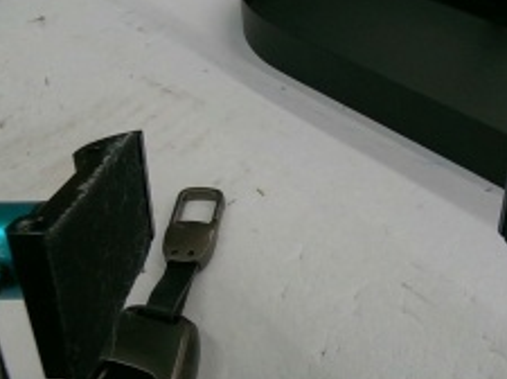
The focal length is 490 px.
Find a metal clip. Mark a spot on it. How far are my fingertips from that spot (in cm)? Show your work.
Where the fingertips would meet: pixel (326, 215), depth: about 11.2 cm
Metal clip: pixel (188, 244), depth: about 19.6 cm
Forward = object depth - fingertip depth = 19.6 - 11.2 = 8.4 cm
Right of the fingertips: about -4.9 cm
Down from the fingertips: about 1.7 cm
Total distance = sqrt(forward^2 + right^2 + down^2) = sqrt(8.4^2 + (-4.9)^2 + 1.7^2) = 9.9 cm
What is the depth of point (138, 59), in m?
0.302
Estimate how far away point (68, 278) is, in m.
0.075
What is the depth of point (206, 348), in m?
0.175
